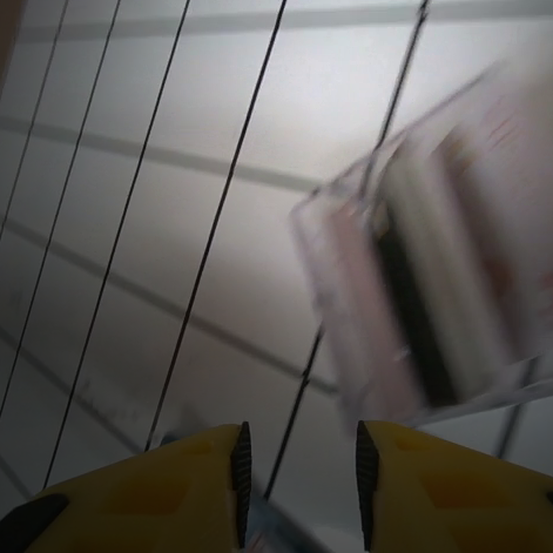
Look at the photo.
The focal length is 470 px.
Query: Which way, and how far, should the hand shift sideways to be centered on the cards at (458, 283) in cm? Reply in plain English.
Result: Probably 5.2 centimeters to the right.
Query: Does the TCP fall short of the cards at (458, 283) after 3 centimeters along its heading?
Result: yes
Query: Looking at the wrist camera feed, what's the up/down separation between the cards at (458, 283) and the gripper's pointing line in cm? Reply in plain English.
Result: Looks like 0.2 centimeters up.
